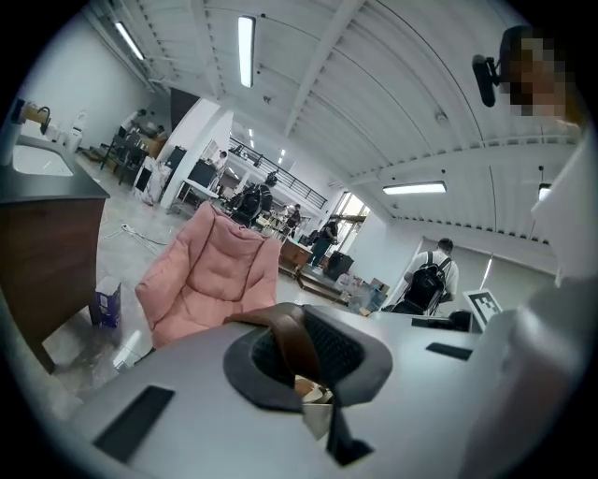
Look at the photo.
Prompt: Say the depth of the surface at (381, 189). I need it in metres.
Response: Approximately 2.950 m.

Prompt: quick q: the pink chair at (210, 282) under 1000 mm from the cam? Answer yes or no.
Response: Yes.

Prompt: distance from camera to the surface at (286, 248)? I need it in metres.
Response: That's 3.015 m.

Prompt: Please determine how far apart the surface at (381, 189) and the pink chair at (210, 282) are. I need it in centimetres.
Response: About 360.0 cm.

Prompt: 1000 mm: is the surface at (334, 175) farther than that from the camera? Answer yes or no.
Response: Yes.

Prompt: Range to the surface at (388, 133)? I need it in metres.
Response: Maybe 1.539 m.

